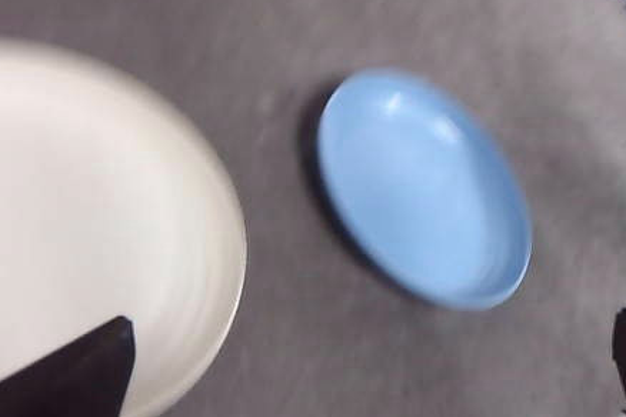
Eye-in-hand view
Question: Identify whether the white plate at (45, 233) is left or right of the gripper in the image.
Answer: Left

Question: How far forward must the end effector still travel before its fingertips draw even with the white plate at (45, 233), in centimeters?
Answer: 18.4 centimeters

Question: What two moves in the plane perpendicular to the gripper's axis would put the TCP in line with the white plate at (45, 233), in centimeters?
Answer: Left: 16.3 centimeters and down: 6.8 centimeters

